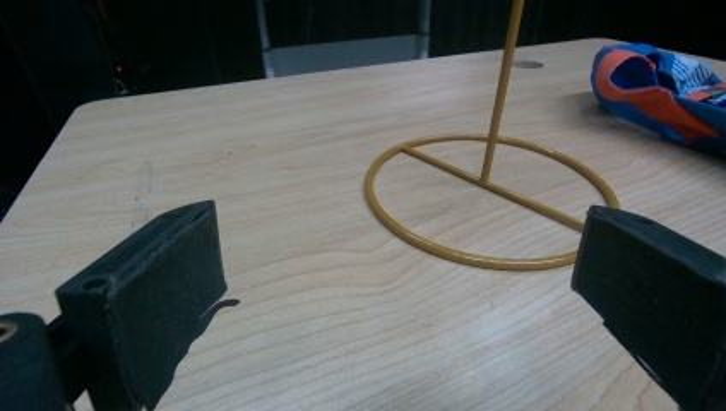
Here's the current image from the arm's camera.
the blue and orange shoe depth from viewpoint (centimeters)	28.7
